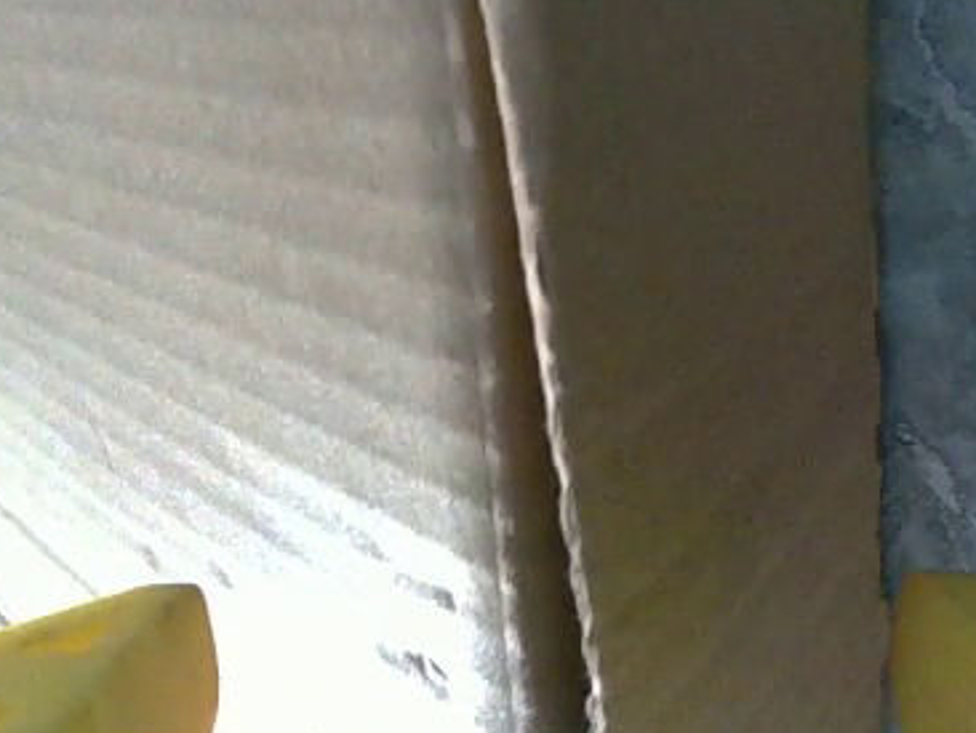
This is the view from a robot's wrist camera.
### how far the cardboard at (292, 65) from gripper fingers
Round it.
5 cm

